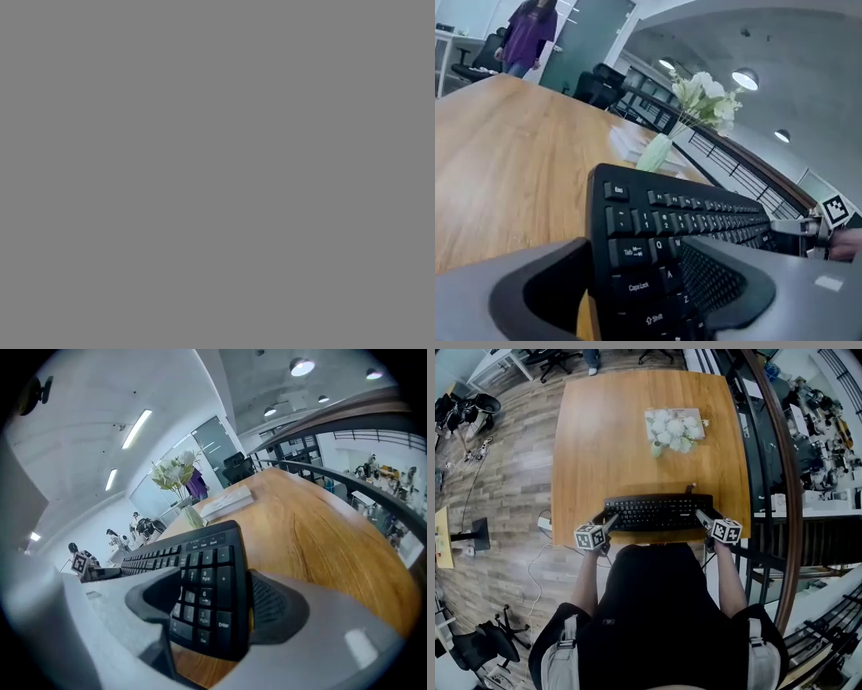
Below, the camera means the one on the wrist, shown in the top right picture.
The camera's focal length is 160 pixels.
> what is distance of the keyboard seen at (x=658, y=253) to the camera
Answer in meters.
The depth is 0.108 meters.
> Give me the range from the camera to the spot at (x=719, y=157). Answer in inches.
About 242.1 inches from the camera.
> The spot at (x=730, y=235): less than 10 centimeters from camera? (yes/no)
No.
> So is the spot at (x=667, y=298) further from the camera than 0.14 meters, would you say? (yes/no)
No.
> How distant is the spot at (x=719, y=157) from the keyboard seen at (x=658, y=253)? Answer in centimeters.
Roughly 665.6 centimeters in a straight line.
